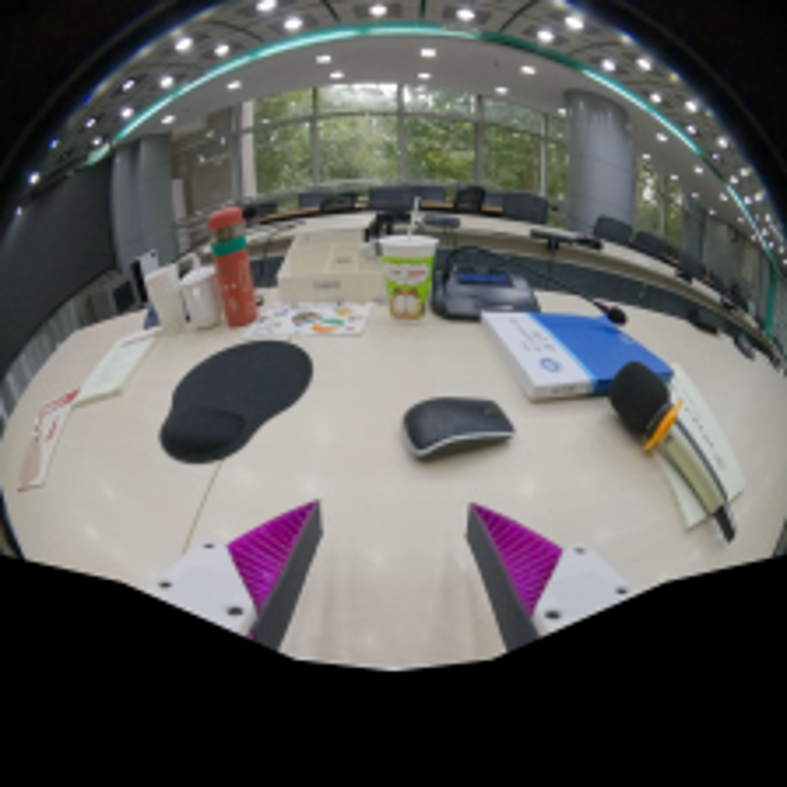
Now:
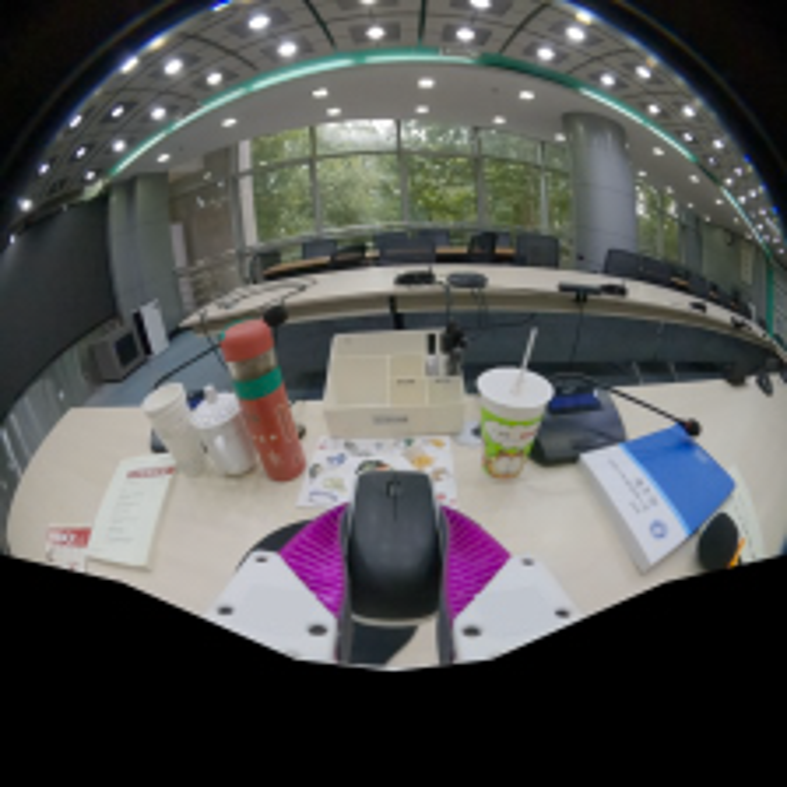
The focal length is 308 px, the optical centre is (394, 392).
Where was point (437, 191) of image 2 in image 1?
[441, 154]
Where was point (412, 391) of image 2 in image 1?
[347, 266]
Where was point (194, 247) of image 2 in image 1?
[194, 200]
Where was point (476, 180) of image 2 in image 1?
[475, 145]
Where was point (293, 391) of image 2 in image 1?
hidden
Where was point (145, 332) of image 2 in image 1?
[143, 279]
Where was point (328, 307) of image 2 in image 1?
hidden
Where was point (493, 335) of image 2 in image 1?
hidden
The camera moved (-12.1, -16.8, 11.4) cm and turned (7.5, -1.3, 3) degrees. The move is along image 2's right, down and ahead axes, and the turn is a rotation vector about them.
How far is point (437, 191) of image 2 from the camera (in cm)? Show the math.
In image 1: (441, 154)
Lens distortion: too large to triangulate
Depth ≈ 401.5 cm
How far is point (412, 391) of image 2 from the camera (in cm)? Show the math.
In image 1: (347, 266)
Lens distortion: too large to triangulate
Depth ≈ 48.9 cm
